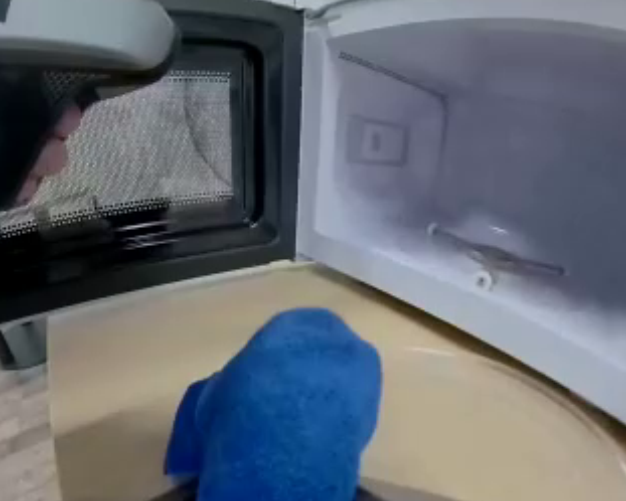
**Give me the depth of pixel (278, 206).**
Around 0.290 metres.

**From this vantage point, how far off is pixel (135, 200)?**
About 0.229 metres from the camera.

**Distance of pixel (232, 39) from the lens?**
0.223 metres.

**How far back from the lens is pixel (365, 385)?**
It's roughly 0.085 metres from the lens.

